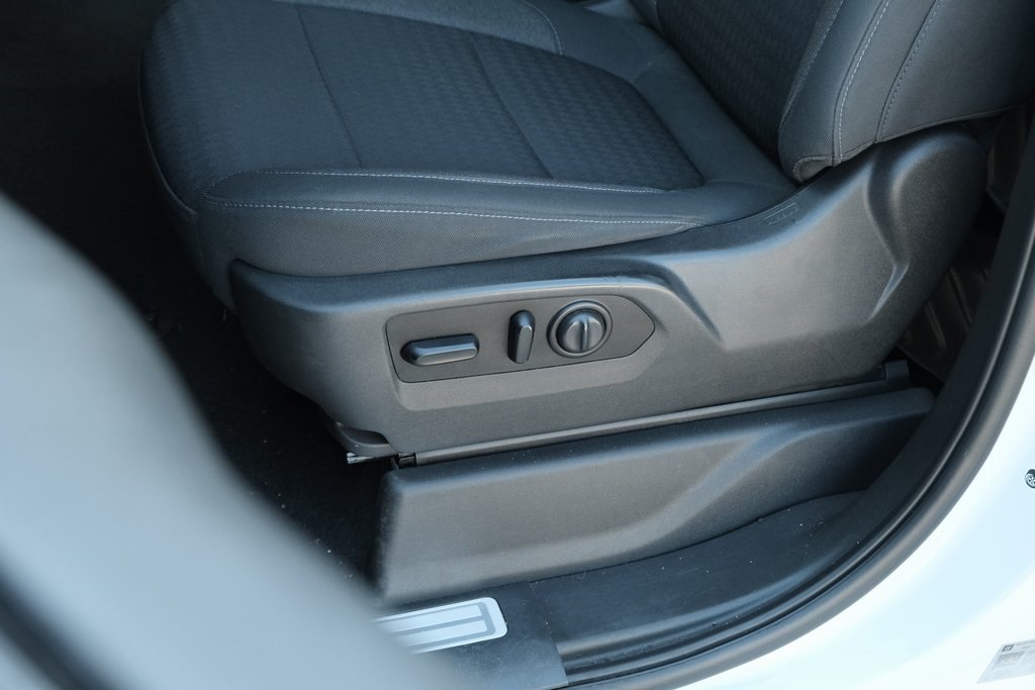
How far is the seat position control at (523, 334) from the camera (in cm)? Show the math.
Edge pixels: (523, 310), (518, 364)
Physical size ≈ 4.3 cm
Size in the image = √((523 - 518)² + (364 - 310)²) = 54 px
Focal length ≈ 1610 px
Distance from the camera = focal length × physical size / size in the image = 1610 × 4.3 / 54 = 128.2 cm
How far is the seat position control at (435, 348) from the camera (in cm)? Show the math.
Edge pixels: (401, 355), (478, 346)
Physical size ≈ 6.1 cm
Size in the image = √((478 - 401)² + (355 - 346)²) = 78 px
Distance from the camera = focal length × physical size / size in the image = 1610 × 6.1 / 78 = 125.9 cm
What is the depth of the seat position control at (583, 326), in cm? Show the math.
Edge pixels: (550, 330), (609, 329)
Physical size ≈ 4.8 cm
Size in the image = √((609 - 550)² + (330 - 329)²) = 59 px
Distance from the camera = focal length × physical size / size in the image = 1610 × 4.8 / 59 = 131.0 cm
